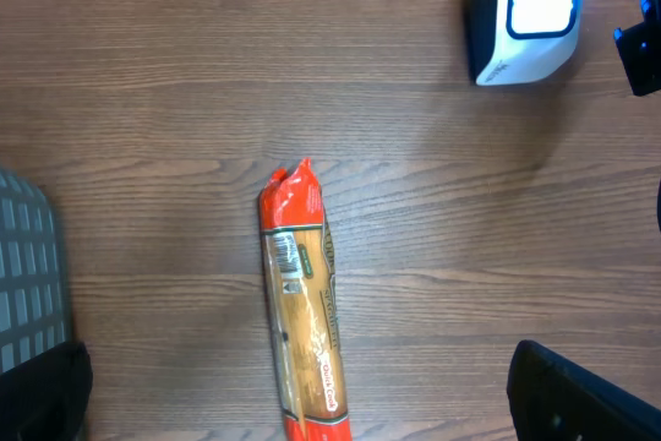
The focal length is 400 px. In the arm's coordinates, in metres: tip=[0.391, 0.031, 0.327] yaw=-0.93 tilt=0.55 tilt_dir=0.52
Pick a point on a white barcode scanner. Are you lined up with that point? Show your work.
White barcode scanner: pixel (524, 31)
Spot straight below the gripper: (269, 283)
Error right in the picture ≈ 0.249 m
Error up in the picture ≈ 0.256 m
Picture right, in the arm's axes = (cos(yaw), sin(yaw)) = (cos(-0.93), sin(-0.93)) = (0.598, -0.802)
Picture up, in the arm's axes = (-sin(yaw), cos(yaw)) = (0.802, 0.598)
Move = error right × picture right + error up × picture up = 0.249 × (0.598, -0.802) + 0.256 × (0.802, 0.598) = (0.354, -0.047) m
New position = tip + move = (0.391, 0.031) + (0.354, -0.047) = (0.745, -0.016) m
Length of the move = √(0.354² + (-0.047)²) = 0.357 m
Lined up (within 0.02 m)? 0.357 ≥ 0.02, so no
